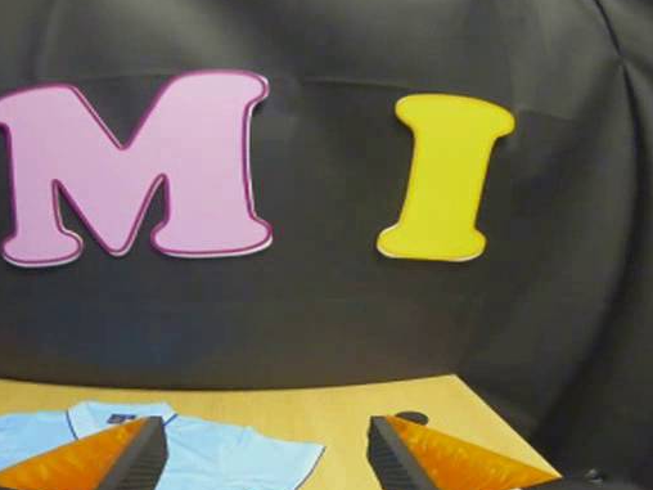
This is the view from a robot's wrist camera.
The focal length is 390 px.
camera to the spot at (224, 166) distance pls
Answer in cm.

Estimated at 44.3 centimeters.

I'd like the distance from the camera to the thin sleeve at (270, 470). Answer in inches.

Maybe 16.0 inches.

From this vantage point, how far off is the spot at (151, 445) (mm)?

That's 110 millimeters.

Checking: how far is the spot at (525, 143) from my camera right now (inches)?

Somewhere near 20.4 inches.

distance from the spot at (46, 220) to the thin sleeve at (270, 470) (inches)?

I get 18.4 inches.

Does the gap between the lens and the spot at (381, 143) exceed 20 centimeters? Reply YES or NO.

YES.

